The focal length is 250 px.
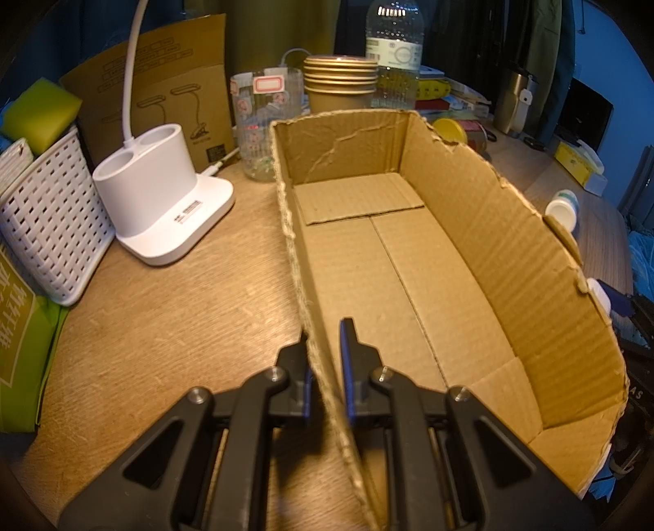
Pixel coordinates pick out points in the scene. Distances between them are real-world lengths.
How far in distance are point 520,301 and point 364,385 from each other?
0.110 metres

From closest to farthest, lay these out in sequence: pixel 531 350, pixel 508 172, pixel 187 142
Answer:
pixel 531 350, pixel 187 142, pixel 508 172

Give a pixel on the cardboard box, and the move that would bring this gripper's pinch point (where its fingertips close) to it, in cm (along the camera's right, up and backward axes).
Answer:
(511, 261), offset (11.0, 3.5, 1.2)

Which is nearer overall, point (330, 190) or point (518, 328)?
point (518, 328)

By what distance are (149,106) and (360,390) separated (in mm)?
271

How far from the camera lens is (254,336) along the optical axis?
5.20 inches

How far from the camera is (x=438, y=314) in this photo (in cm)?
13.7

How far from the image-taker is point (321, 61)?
0.552ft

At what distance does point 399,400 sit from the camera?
0.202 ft

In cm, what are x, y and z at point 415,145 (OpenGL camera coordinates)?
(7.8, 10.1, -19.0)

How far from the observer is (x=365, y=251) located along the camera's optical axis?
167 mm

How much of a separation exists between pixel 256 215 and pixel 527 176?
386 mm

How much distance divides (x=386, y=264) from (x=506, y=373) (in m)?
0.106

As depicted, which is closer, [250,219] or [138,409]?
[138,409]

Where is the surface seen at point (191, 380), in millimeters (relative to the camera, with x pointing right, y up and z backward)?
(-73, -64, -112)

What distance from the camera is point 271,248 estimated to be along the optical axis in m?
0.172

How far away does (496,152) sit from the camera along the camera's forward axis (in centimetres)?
31.4

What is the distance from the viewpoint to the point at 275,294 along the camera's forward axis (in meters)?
0.149
